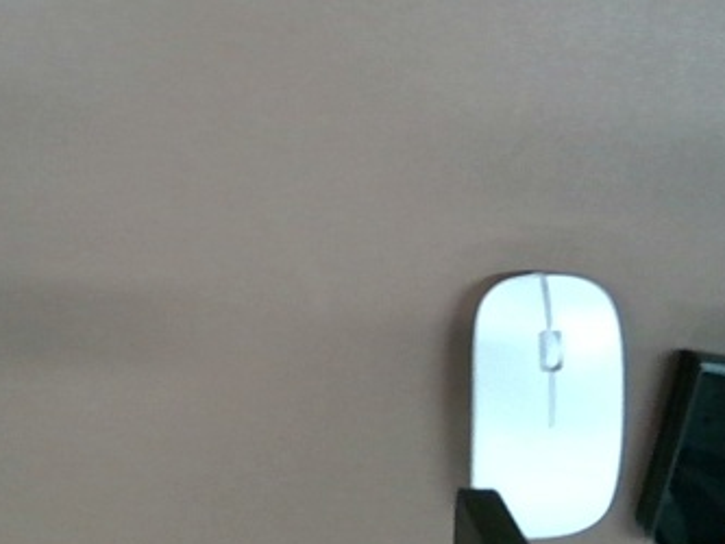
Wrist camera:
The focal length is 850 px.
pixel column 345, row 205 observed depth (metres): 0.33
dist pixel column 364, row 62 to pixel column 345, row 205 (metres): 0.06
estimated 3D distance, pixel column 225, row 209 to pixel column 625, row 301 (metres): 0.17
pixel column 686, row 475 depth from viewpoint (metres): 0.37
